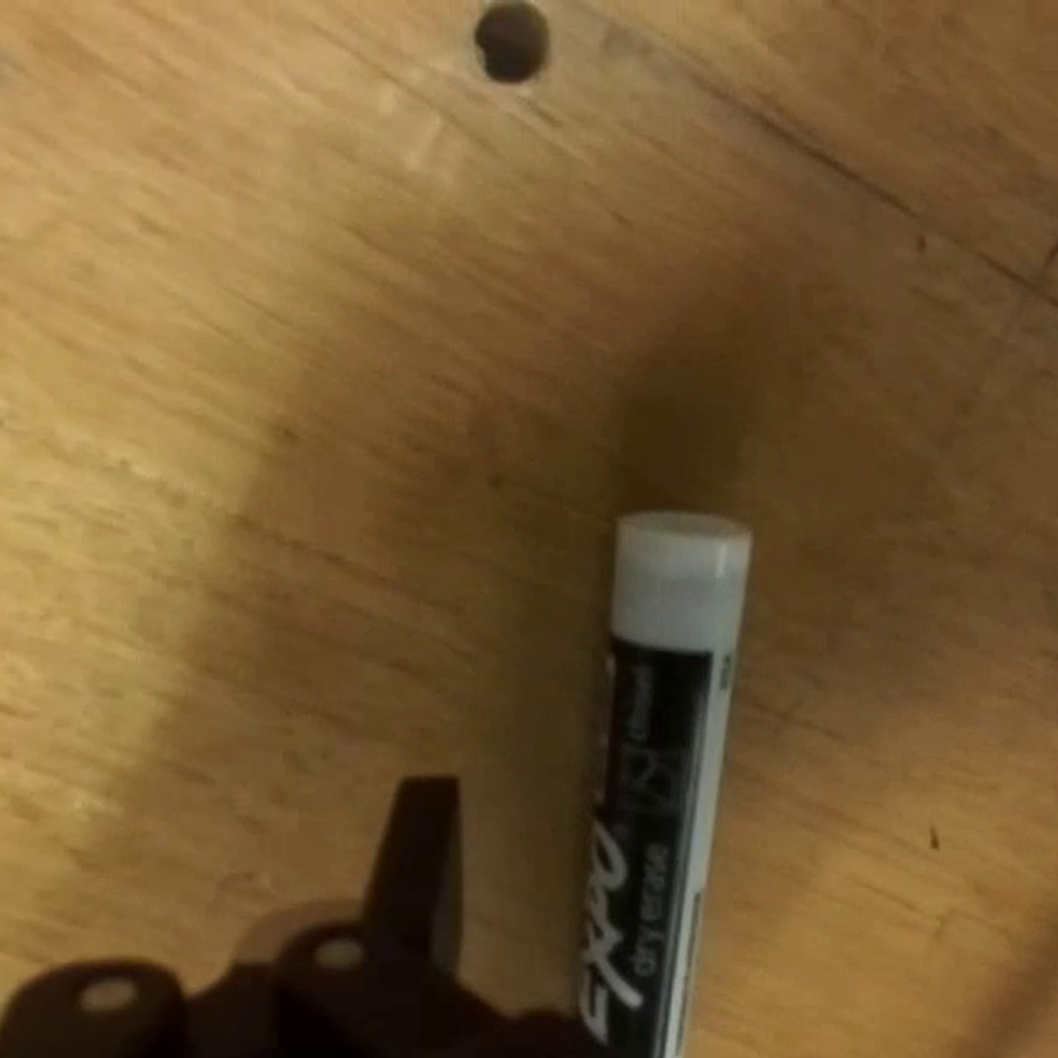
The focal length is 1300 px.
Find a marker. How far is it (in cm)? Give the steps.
Pixel: (683, 551)
Opposite edges: (596, 789), (717, 803)
Apparent size = sqrt((717 - 596)^2 + (803 - 789)^2) = 122 px
Actual size ≈ 1.6 cm
Depth = focal length * actual size / apparent size = 1300 * 1.6 / 122 = 17.0 cm
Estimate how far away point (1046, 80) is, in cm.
17.4
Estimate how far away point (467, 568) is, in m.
0.18
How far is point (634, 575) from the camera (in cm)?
16.8
